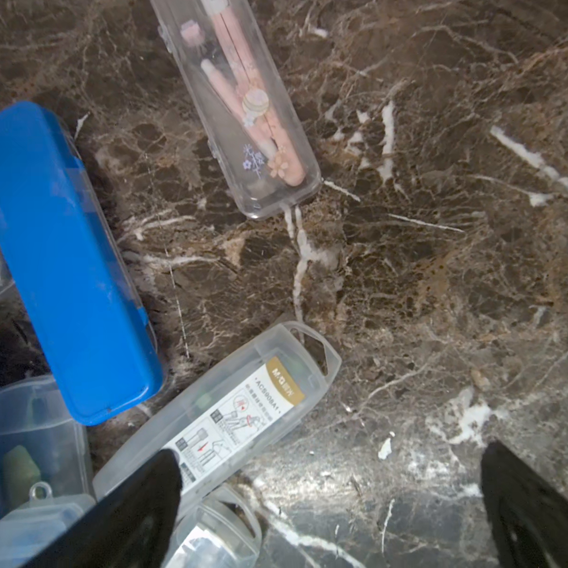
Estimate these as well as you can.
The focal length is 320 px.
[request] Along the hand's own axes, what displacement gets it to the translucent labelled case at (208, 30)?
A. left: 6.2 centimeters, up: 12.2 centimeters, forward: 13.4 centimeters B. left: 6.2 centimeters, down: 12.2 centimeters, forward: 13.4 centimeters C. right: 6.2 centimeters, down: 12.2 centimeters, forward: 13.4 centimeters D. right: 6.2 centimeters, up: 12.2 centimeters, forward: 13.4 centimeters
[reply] A. left: 6.2 centimeters, up: 12.2 centimeters, forward: 13.4 centimeters
